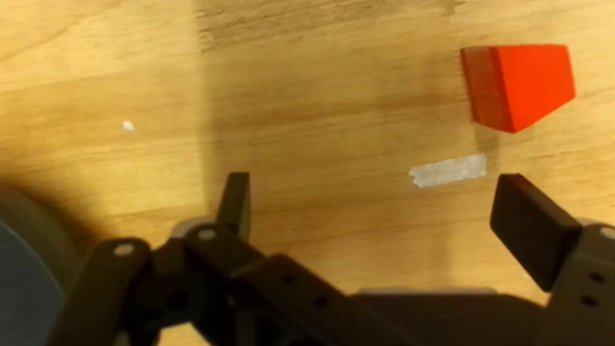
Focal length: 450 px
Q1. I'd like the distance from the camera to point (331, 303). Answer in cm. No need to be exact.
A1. I'd estimate 8 cm.

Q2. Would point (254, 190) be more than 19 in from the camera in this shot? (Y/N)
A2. N.

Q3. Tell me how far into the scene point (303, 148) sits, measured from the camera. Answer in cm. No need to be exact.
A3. It's about 24 cm away.

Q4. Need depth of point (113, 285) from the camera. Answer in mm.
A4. It's 93 mm away.

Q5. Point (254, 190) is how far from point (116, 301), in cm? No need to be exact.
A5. Straight line: 16 cm.

